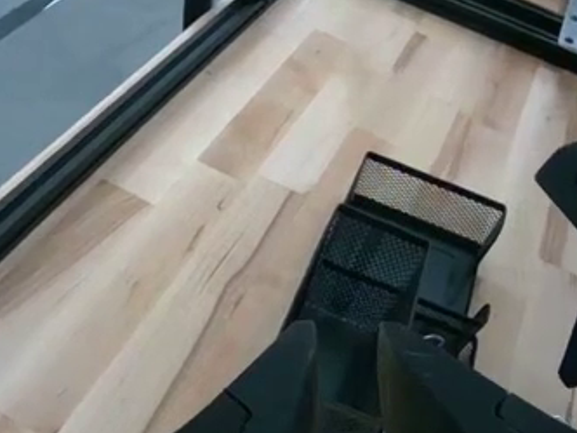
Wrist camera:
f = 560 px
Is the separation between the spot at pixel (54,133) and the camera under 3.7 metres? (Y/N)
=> Y
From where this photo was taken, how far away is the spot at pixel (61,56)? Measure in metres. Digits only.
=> 1.794
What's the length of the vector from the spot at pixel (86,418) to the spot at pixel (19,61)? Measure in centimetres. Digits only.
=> 170.7
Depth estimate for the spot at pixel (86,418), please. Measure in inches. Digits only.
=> 11.7
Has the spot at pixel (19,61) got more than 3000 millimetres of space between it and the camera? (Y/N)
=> N
